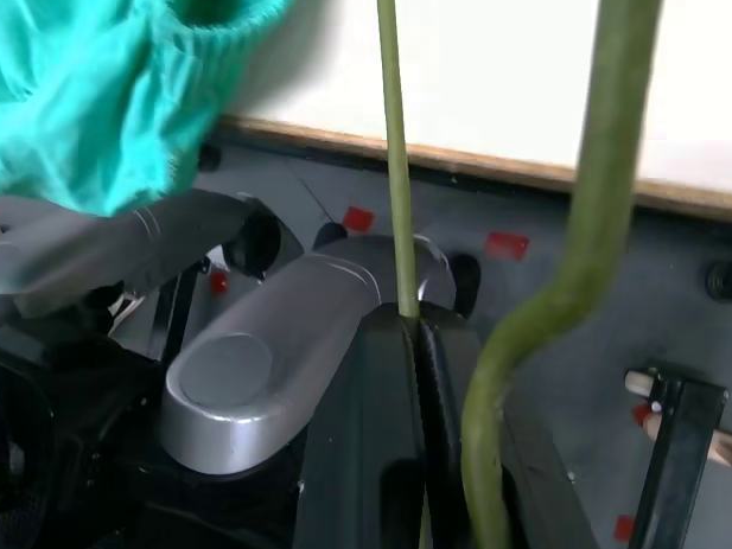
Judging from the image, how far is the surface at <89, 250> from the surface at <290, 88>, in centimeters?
34.4cm.
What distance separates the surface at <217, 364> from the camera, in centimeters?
27.3cm.
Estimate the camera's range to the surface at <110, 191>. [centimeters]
17.1cm.
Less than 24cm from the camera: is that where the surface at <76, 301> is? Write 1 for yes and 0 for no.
0
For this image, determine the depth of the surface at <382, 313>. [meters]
0.090m.
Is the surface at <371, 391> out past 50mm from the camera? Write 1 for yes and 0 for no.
1
